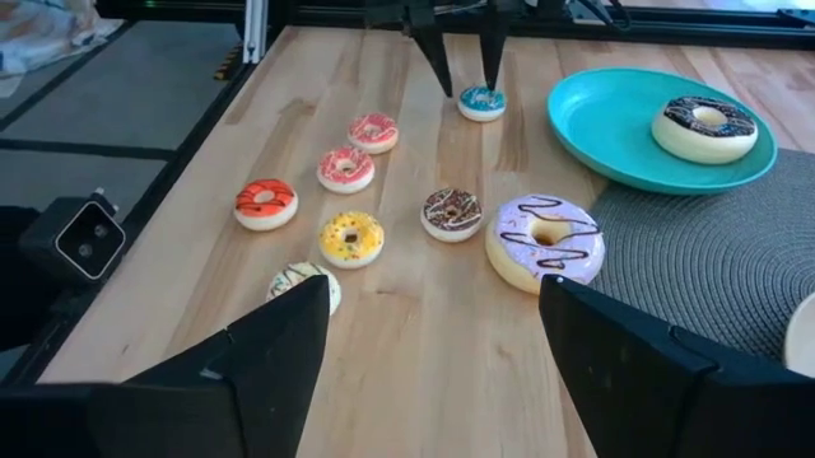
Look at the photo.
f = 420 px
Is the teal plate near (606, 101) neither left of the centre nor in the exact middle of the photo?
Yes.

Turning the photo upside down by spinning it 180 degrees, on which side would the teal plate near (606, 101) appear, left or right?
Left.

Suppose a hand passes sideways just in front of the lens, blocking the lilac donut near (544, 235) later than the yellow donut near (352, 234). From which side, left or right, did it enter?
Left.

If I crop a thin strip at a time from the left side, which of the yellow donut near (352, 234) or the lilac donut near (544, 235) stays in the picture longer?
The lilac donut.

